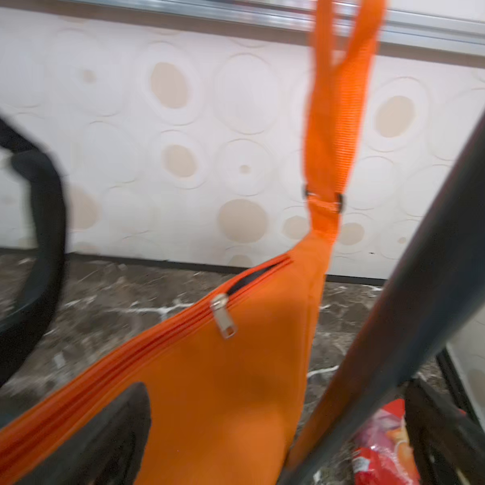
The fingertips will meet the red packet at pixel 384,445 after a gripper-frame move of 138 mm to the right, 285 mm down and 140 mm forward.
